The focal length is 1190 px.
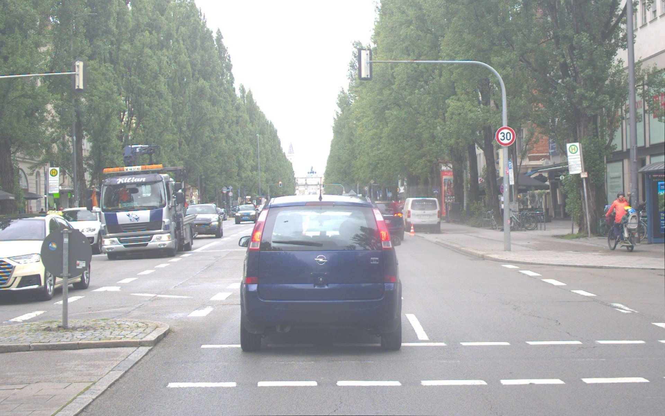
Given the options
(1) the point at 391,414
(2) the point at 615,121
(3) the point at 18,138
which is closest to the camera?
(1) the point at 391,414

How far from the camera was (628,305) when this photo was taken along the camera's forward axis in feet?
59.2

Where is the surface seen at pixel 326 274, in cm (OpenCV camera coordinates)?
(-4, 67, 1148)

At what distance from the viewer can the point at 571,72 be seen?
4884 centimetres

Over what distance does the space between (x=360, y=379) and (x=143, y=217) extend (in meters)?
26.5

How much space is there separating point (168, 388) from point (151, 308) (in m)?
8.17

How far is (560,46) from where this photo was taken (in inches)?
1744

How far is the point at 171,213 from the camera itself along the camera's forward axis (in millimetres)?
36454

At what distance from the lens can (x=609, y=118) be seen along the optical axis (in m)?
43.6

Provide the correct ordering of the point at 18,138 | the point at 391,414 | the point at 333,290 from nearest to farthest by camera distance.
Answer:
the point at 391,414
the point at 333,290
the point at 18,138

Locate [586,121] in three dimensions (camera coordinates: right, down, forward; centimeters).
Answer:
(962, -305, 4458)

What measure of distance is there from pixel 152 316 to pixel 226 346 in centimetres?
377

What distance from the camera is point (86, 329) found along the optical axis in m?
14.4

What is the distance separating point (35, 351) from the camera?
12.6m

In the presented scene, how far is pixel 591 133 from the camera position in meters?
44.4

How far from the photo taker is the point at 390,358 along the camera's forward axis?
12.1 m

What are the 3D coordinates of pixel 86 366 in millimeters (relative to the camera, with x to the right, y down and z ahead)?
(-2366, 1565, 11488)

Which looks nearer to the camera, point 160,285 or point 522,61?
point 160,285

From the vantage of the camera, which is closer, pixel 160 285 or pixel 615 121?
pixel 160 285

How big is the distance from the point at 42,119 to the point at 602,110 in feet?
105

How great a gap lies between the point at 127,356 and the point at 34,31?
5605 centimetres

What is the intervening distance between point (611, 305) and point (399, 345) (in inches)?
289
